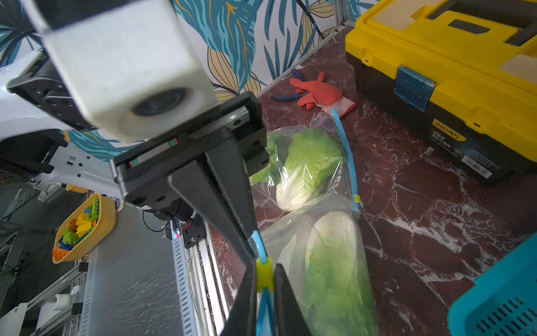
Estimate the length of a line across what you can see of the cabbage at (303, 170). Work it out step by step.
Actual span ≈ 9.0 cm
Edge pixels: (284, 163), (325, 179)
Span in pixels = √((325 - 284)² + (179 - 163)²) = 44 px
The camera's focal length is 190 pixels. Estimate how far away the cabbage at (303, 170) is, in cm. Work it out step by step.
Depth = focal length × actual span / span in pixels = 190 × 9.0 / 44 = 38.9 cm
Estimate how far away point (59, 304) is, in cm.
64.0
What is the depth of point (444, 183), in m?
0.355
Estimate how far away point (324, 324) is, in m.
0.233
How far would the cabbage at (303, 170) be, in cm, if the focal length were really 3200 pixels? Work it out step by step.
Depth = focal length × actual span / span in pixels = 3200 × 9.0 / 44 = 654.5 cm
